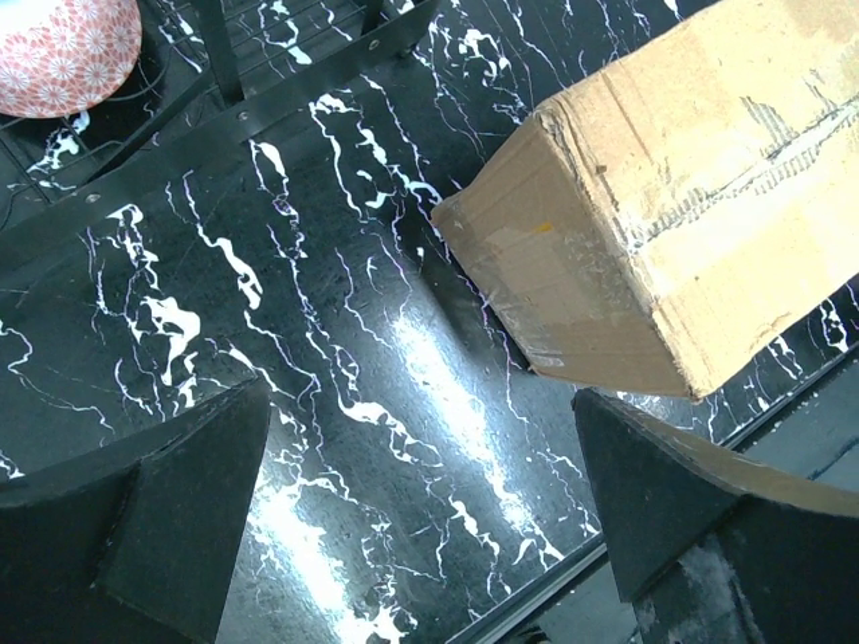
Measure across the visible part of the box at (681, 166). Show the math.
Real size ≈ 14.6 cm
Edges: (610, 65), (792, 322)
Size in pixels = √((792 - 610)² + (322 - 65)²) = 315 px
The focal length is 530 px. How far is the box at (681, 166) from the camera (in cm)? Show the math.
Depth = focal length · real size / size in pixels = 530 · 14.6 / 315 = 24.6 cm
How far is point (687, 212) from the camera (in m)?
0.229
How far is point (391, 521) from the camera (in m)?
0.370
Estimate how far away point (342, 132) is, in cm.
37.6
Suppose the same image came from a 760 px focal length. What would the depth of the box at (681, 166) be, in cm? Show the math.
Depth = focal length · real size / size in pixels = 760 · 14.6 / 315 = 35.2 cm
